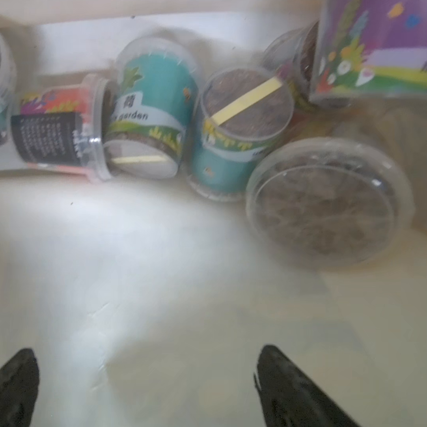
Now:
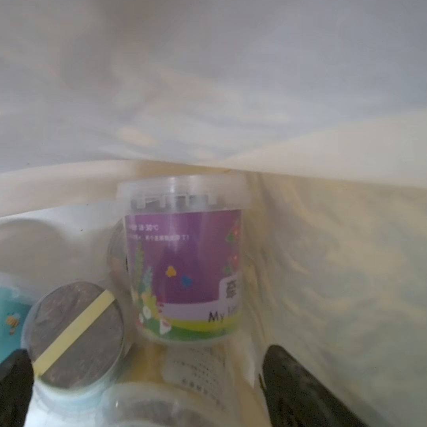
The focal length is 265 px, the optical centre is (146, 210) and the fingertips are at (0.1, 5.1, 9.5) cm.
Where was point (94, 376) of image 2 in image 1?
[262, 136]
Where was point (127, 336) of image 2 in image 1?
[293, 114]
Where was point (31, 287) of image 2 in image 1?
[201, 70]
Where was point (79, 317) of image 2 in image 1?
[248, 94]
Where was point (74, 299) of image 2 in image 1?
[243, 81]
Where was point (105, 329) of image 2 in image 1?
[272, 105]
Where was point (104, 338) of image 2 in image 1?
[272, 110]
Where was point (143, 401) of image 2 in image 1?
[317, 150]
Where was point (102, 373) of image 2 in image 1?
[269, 135]
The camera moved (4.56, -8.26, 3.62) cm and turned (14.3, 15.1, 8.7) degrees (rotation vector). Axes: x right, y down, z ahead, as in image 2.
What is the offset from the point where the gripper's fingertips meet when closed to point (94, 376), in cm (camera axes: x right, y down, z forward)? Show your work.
Same point in image 1: (262, 136)
Lens distortion: small, but non-square pixels can throw off triangulation
Depth by eye ≈ 13.2 cm
Right of the camera ≈ -2.6 cm
Down from the camera ≈ 7.7 cm
From the fingertips = (right, down, depth) - fingertips = (-2.6, 7.7, 13.2) - (0.1, 5.1, 9.5) = (-2.7, 2.6, 3.7) cm
Would closing now pinch that exact spot? no
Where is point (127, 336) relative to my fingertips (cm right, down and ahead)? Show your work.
Same point in image 1: (293, 114)
Lens distortion: small, but non-square pixels can throw off triangulation
Depth by eye ≈ 14.3 cm
Right of the camera ≈ -1.1 cm
Down from the camera ≈ 6.3 cm
From the fingertips = (right, down, depth) - fingertips = (-1.1, 6.3, 14.3) - (0.1, 5.1, 9.5) = (-1.2, 1.2, 4.8) cm
Would closing now pinch that exact spot? no
